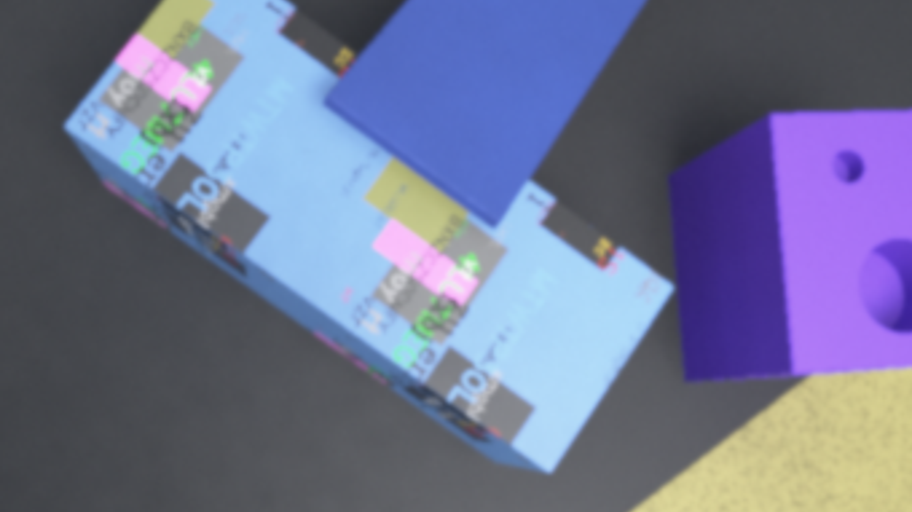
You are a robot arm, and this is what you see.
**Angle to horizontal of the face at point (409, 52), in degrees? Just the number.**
21

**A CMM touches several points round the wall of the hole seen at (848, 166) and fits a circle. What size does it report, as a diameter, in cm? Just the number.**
1

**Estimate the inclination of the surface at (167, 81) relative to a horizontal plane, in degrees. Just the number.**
0

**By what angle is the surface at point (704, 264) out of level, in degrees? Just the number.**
90

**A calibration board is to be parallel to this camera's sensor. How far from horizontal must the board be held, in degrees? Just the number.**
14

